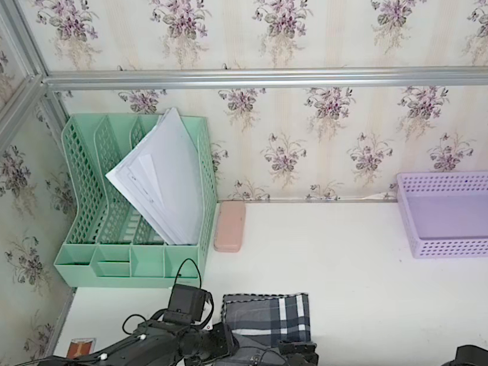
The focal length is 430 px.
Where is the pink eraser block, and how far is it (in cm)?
(230, 221), 118.1 cm
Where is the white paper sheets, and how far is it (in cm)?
(161, 175), 96.6 cm
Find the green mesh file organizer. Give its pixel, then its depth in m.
(110, 241), 1.095 m
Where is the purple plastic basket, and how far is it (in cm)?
(485, 212), 118.1 cm
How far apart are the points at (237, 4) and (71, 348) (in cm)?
80.7
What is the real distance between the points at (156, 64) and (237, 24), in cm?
20.8
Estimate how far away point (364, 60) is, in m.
0.97
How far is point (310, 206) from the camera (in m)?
1.25
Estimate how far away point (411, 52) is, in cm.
95.5
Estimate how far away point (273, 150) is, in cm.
115.6
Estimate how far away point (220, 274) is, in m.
1.09
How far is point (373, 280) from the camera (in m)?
1.07
